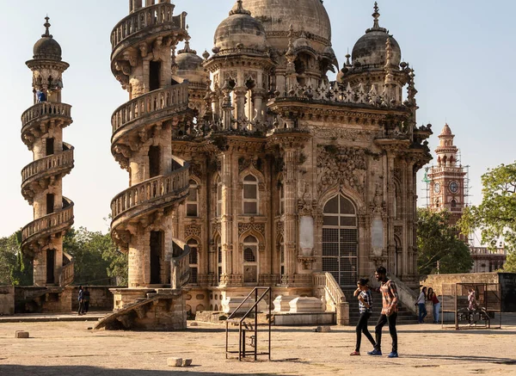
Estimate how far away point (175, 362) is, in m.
16.09
